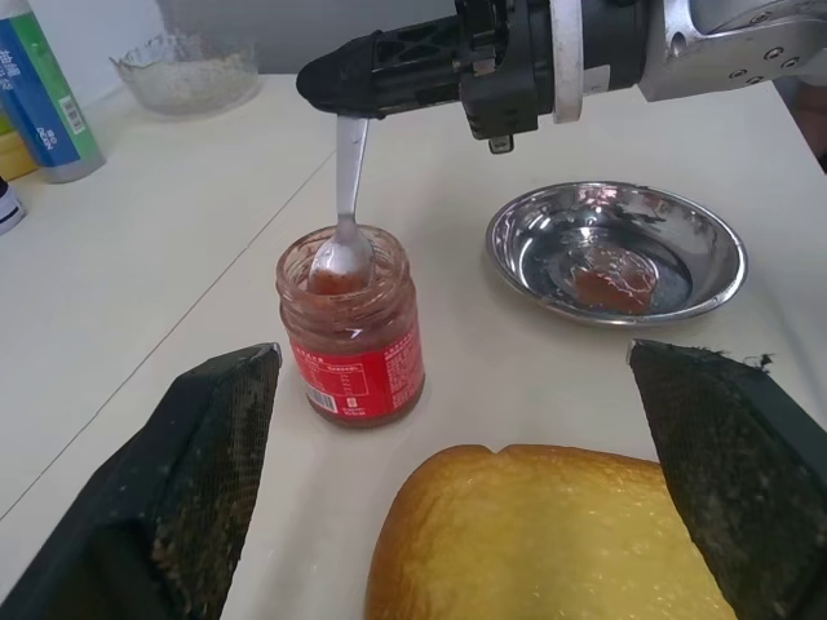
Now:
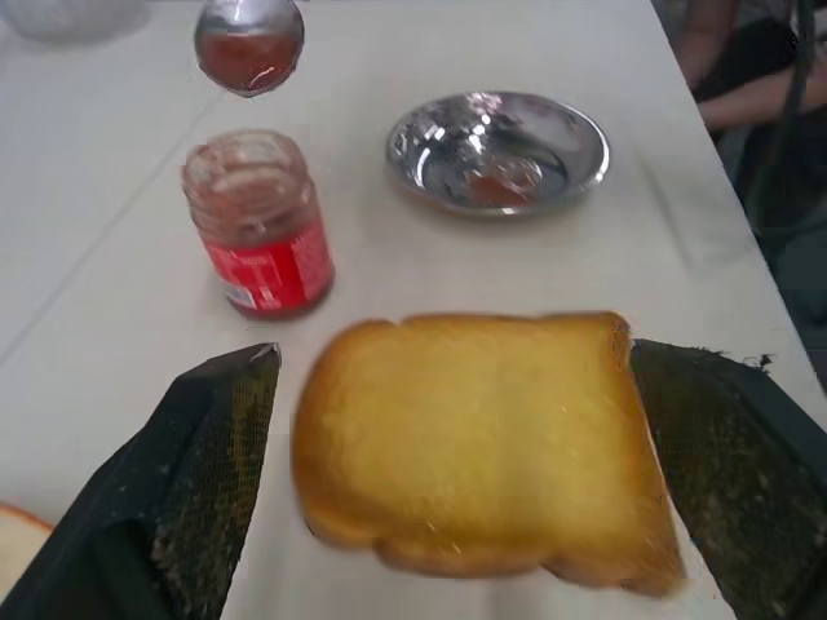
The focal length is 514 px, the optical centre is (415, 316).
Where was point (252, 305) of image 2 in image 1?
[334, 411]
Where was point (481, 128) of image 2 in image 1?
[591, 219]
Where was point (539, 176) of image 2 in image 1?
[656, 277]
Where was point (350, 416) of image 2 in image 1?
[438, 571]
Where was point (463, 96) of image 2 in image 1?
[573, 185]
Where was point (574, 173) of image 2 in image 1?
[699, 279]
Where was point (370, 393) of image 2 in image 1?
[462, 542]
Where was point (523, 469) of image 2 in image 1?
out of view
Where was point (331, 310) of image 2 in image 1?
[418, 419]
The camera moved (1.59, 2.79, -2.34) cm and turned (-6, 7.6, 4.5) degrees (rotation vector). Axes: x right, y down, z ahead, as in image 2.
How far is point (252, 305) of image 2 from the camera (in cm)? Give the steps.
In image 1: (334, 411)
Lens distortion: small
Corrected for the turn = (334, 411) rotated by (6, -7.6, -4.5) degrees = (270, 367)
Disparity in y = 367 - 305 = 62 px
Pixels from centre = 367 - 316 = 51 px
Depth = (focal length × move down - pixels from centre × move ahead) / disparity = (514 × 2.79 - 51 × (-2.34)) / 62 = (1434.06 - (-119.34)) / 62 = 1553.4 / 62 = 25.1 cm
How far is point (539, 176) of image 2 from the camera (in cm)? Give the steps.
In image 1: (656, 277)
Lens distortion: small
Corrected for the turn = (656, 277) rotated by (6, -7.6, -4.5) degrees = (575, 210)
Disparity in x = 575 - 539 = 36 px
Pixels from centre = 575 - 415 = 160 px
Depth = (focal length × move right - pixels from centre × move ahead) / disparity = (514 × 1.59 - 160 × (-2.34)) / 36 = (817.26 - (-374.4)) / 36 = 1191.66 / 36 = 33.1 cm
